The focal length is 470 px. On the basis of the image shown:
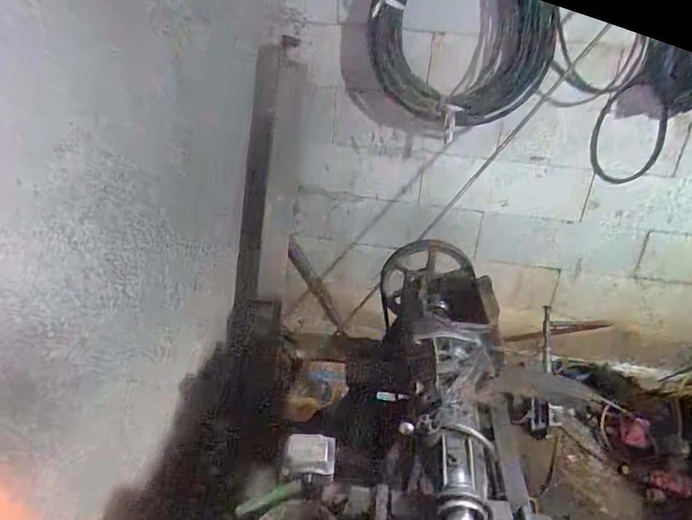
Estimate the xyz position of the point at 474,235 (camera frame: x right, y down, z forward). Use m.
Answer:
(0.482, -0.091, 1.775)

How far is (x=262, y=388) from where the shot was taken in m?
1.614

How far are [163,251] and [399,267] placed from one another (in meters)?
0.629

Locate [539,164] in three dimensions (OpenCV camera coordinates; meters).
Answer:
(0.639, -0.314, 1.566)

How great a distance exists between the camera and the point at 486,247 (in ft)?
5.929

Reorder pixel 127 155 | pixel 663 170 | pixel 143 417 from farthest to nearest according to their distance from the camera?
pixel 663 170, pixel 143 417, pixel 127 155

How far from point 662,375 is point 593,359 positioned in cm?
26.4

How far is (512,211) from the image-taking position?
171.4 centimetres

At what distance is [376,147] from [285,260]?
666 millimetres

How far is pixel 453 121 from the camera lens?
153.7 cm

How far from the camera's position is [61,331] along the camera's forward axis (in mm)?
966

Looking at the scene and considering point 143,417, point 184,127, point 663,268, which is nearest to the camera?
point 184,127

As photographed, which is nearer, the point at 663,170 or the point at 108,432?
the point at 108,432

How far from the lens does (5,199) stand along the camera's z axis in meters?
0.777

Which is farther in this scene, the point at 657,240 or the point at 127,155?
the point at 657,240

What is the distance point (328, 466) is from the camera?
795mm

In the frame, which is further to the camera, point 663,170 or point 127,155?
point 663,170

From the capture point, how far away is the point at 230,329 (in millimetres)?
1735

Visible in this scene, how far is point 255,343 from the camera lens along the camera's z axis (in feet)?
5.490

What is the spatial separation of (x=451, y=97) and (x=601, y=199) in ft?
2.208

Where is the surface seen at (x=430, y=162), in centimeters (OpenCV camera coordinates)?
(29.9, -34.7, 168.7)

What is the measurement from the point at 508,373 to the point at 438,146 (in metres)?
1.008

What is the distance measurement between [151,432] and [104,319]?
431mm
